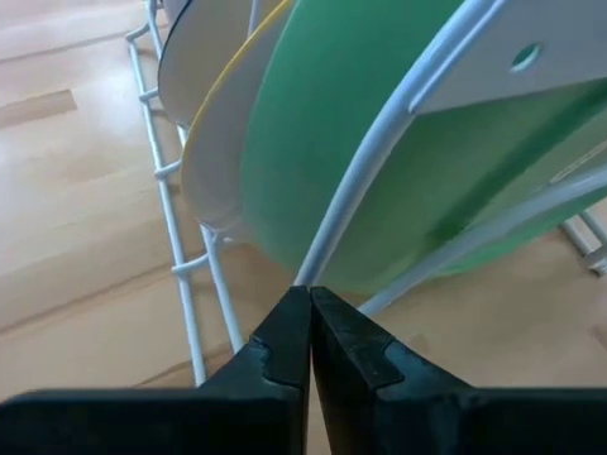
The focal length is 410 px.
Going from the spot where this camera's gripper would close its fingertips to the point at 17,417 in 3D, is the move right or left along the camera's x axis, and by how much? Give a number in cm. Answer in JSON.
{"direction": "left", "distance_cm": 2.6}

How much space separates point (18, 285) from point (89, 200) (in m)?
0.063

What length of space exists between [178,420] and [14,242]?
24.4 cm

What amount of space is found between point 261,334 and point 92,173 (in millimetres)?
226

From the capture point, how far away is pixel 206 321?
219 millimetres

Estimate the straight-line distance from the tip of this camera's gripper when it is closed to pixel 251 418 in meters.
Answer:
0.075

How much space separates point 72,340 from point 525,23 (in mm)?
223

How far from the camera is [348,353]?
7.1cm

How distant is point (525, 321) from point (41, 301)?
275mm

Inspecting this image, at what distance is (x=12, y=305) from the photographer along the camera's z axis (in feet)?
0.672

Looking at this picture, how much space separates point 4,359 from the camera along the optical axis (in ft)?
0.627

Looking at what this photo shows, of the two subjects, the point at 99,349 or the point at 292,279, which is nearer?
the point at 99,349

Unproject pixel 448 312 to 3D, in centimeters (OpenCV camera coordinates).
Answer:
(8.4, 5.0, 24.6)

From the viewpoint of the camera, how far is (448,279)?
0.257m

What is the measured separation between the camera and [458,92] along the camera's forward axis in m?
0.080

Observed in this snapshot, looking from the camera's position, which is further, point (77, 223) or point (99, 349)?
point (77, 223)

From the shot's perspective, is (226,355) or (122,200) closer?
(226,355)

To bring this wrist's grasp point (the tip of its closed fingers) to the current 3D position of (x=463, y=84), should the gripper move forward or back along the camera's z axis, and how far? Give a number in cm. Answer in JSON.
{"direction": "back", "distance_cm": 3.1}

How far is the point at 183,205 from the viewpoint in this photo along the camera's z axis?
25.2cm

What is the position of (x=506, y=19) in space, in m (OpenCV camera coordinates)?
(0.034, -0.035, 0.071)

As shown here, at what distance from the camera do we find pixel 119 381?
0.196 m

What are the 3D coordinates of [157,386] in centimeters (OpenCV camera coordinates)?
(-7.3, 7.9, 19.8)

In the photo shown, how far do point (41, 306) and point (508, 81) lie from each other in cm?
23.0

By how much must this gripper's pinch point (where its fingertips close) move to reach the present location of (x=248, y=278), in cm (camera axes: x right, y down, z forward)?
(-3.4, 0.9, 12.6)

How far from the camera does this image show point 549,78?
0.289 feet
